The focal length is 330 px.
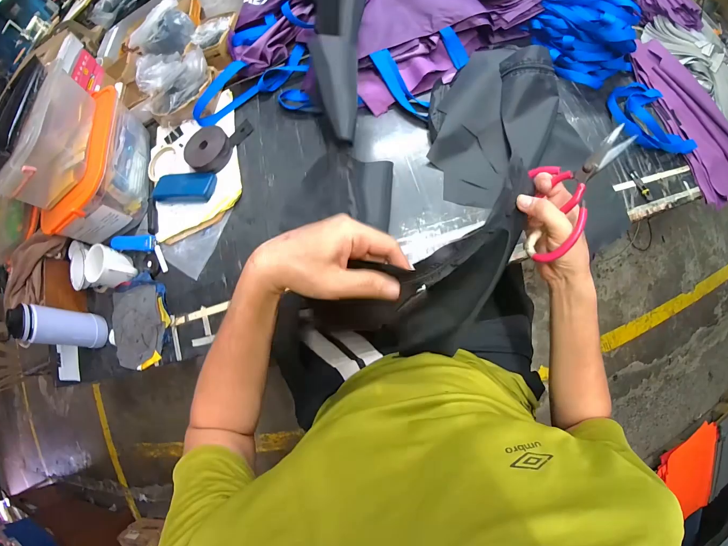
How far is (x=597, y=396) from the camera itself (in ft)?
1.087

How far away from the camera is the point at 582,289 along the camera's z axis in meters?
0.321

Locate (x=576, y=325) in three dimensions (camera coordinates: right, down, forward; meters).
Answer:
(0.260, 0.064, 0.339)

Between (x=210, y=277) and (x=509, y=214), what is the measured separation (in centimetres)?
51.9

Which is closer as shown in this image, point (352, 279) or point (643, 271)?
point (352, 279)

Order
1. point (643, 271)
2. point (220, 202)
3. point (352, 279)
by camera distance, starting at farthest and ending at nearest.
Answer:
point (643, 271)
point (220, 202)
point (352, 279)

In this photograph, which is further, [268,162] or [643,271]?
[643,271]

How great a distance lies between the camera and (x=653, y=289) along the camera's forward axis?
113.9 cm

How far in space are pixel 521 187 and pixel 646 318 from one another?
142.5cm

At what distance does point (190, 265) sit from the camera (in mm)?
587

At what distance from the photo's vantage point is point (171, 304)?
22.82 inches

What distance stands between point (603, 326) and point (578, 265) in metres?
1.223

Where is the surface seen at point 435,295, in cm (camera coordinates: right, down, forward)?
(9.1, 2.9, 41.7)

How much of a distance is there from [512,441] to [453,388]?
0.349 ft

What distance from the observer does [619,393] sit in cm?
107.4

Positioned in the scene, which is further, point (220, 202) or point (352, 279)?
point (220, 202)

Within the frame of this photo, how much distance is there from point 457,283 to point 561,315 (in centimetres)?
14.0

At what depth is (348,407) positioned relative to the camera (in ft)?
1.119

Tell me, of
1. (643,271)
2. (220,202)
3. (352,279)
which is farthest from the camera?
(643,271)

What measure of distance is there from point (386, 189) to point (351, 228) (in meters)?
0.250

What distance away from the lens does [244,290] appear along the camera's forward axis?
0.310 metres

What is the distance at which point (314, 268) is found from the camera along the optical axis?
0.300 meters

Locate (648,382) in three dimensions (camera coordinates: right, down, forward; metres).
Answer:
(1.339, 0.521, 1.048)
